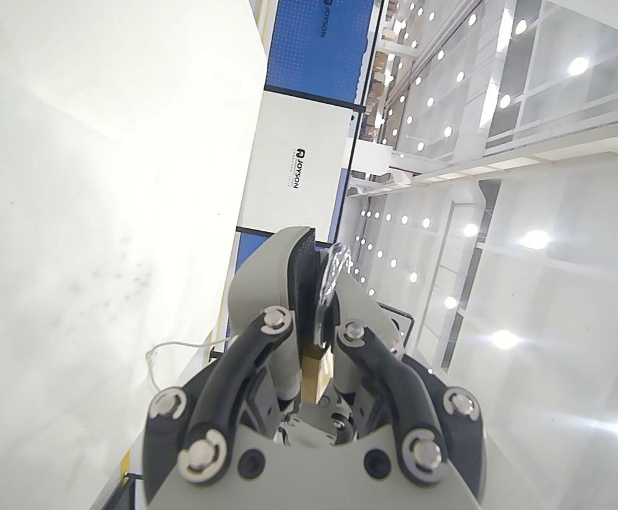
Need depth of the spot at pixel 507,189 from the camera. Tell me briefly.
25.1 ft or so.
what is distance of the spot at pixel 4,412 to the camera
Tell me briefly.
0.5 ft.
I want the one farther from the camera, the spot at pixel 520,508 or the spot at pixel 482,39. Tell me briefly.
It's the spot at pixel 482,39.
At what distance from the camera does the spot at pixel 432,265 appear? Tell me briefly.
About 30.2 ft.
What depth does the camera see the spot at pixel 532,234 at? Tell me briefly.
About 22.1 ft from the camera.
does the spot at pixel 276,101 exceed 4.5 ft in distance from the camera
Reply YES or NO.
YES.
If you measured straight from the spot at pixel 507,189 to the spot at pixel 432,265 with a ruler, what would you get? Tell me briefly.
That's roughly 9.8 ft.
